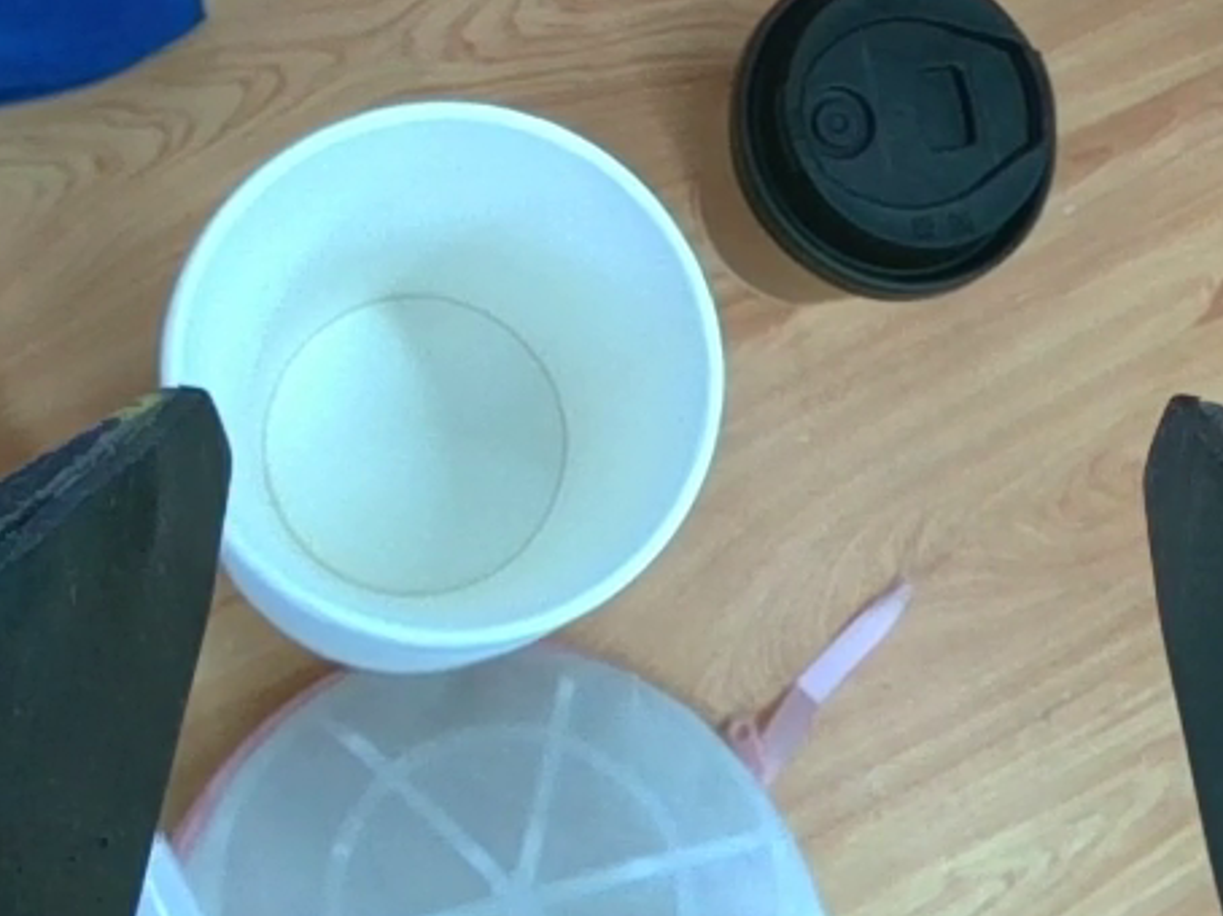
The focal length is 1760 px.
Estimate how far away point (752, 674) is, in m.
0.51
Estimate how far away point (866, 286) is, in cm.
44.3
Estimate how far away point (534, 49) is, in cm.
53.2
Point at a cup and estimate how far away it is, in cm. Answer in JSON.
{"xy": [445, 305], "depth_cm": 36.7}
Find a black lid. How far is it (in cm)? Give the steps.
Location: (890, 109)
Endpoints: (731, 129), (1051, 129)
Span in pixels = 1051 − 731 = 320 px
Physical span ≈ 8.3 cm
Distance from the camera = focal length × physical span / span in pixels = 1760 × 8.3 / 320 = 45.7 cm
